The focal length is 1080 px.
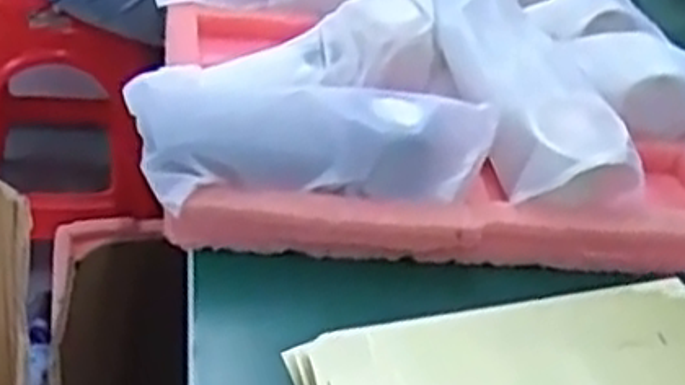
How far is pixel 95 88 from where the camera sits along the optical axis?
1632mm

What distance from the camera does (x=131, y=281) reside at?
88.2cm

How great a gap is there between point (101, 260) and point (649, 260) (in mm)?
475

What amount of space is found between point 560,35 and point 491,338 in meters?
0.313

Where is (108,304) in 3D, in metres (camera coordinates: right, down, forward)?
(-0.193, 0.092, 0.883)

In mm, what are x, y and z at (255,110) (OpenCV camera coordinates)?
(-45, -43, 552)

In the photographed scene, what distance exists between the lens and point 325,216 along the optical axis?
1.845ft

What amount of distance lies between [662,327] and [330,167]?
17.8 cm

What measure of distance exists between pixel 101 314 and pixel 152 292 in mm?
45

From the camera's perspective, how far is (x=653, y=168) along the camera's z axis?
0.666 m

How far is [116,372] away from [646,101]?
466mm

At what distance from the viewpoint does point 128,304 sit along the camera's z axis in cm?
88.0

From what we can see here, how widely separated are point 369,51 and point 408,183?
0.113 metres

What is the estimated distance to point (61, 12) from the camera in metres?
1.444

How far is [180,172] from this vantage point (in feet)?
1.800

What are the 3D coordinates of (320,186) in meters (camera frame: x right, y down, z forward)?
(-0.012, -0.003, 0.568)

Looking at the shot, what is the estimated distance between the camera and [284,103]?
1.816ft

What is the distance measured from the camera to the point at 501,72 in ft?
1.926
